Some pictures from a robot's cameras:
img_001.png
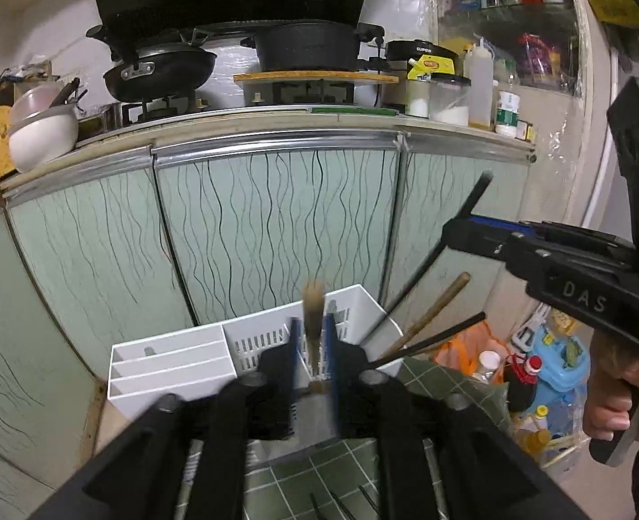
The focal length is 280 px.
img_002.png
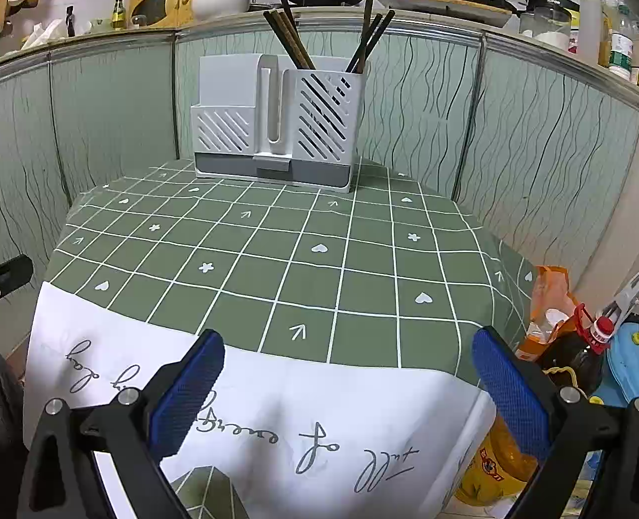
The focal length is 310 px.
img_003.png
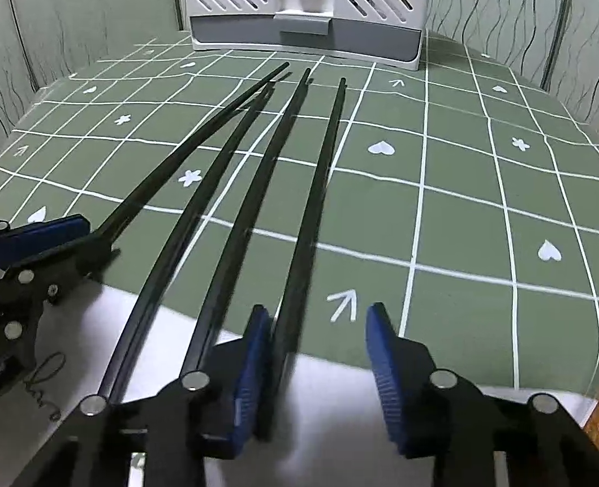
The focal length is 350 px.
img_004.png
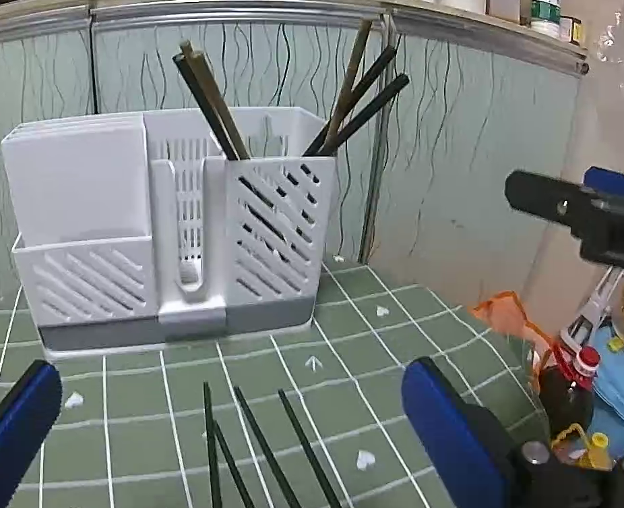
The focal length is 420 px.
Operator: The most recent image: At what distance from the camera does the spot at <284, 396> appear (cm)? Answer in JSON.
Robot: {"result_cm": 30.1}
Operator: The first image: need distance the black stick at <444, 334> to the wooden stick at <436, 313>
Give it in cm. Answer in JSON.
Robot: {"result_cm": 2.7}
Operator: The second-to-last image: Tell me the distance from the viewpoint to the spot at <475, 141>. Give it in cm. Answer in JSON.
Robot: {"result_cm": 20.0}
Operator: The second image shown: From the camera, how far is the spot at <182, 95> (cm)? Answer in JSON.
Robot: {"result_cm": 82.4}
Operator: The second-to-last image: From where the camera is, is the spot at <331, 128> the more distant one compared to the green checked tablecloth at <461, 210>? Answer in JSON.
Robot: {"result": true}
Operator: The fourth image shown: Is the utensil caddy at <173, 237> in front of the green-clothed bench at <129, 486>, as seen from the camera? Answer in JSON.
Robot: {"result": false}
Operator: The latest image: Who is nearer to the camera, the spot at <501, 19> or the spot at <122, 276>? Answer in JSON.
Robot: {"result": "spot at <122, 276>"}
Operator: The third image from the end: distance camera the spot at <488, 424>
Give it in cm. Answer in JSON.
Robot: {"result_cm": 27.1}
